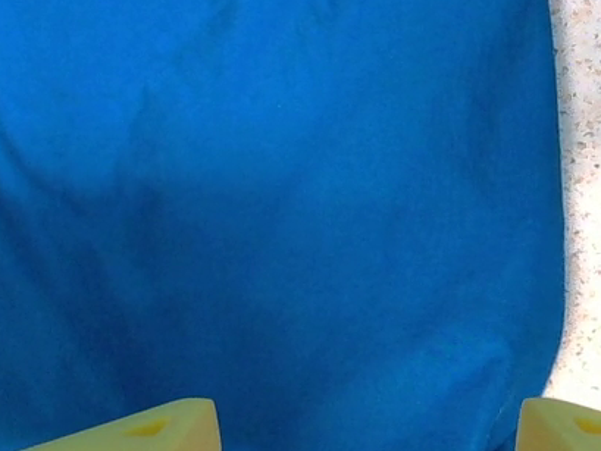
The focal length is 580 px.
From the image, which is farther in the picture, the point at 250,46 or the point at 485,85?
the point at 250,46

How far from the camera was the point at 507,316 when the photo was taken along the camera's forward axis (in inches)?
8.39

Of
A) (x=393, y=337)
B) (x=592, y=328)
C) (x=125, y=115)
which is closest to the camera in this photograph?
(x=592, y=328)

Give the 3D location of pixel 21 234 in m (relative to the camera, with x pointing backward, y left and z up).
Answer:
(-0.324, 0.149, -0.004)

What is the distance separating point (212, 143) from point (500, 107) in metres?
0.135

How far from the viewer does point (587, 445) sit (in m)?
0.071

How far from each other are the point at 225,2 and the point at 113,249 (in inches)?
5.31

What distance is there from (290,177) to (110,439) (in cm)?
18.9

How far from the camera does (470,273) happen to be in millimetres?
221

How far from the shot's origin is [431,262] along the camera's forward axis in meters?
0.229

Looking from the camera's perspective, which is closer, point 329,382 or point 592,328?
point 592,328

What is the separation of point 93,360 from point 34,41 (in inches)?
7.28

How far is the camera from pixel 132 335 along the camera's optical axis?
0.289m

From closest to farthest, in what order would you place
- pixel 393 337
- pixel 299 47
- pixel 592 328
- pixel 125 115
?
1. pixel 592 328
2. pixel 393 337
3. pixel 299 47
4. pixel 125 115

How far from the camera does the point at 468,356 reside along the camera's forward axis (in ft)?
0.713

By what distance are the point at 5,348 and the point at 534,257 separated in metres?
0.273

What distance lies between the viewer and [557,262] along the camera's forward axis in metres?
0.208

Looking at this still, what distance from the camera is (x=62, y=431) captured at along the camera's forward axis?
0.299 meters

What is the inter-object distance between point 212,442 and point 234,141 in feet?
0.652

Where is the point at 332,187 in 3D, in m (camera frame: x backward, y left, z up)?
(-0.252, -0.014, 0.017)

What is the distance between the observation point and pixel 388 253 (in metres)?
0.237

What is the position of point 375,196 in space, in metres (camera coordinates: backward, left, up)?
(-0.242, -0.032, 0.013)

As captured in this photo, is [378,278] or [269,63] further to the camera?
[269,63]
